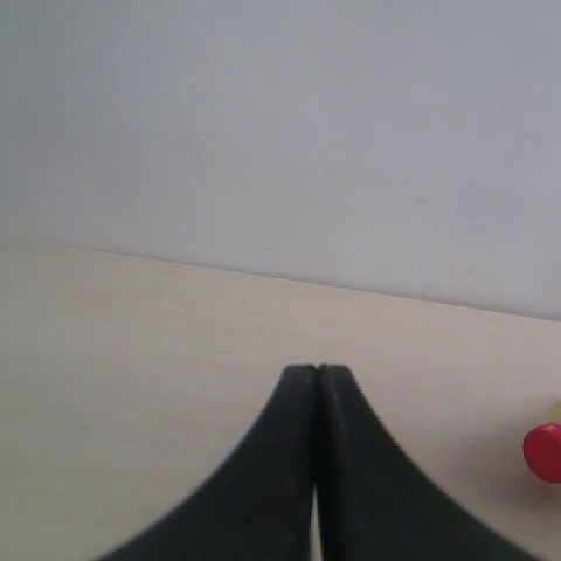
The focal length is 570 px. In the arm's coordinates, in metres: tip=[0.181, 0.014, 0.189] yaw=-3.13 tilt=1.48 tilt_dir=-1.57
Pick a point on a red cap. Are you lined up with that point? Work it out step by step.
Red cap: pixel (554, 452)
Going straight down, the gripper lands: below the image
Gap right in the image ≈ 0.205 m
Gap up in the image ≈ 0.226 m
Image right, in the arm's axes = (cos(yaw), sin(yaw)) = (cos(-3.13), sin(-3.13)) = (-1.000, -0.012)
Image up, in the arm's axes = (-sin(yaw), cos(yaw)) = (0.012, -1.000)
Move = gap right × image right + gap up × image up = 0.205 × (-1.000, -0.012) + 0.226 × (0.012, -1.000) = (-0.202, -0.228) m
Goal = tip + move = (0.181, 0.014) + (-0.202, -0.228) = (-0.021, -0.214) m
Distance to move = √((-0.202)² + (-0.228)²) = 0.305 m
Lined up (within 0.02 m)? 0.305 ≥ 0.02, so no
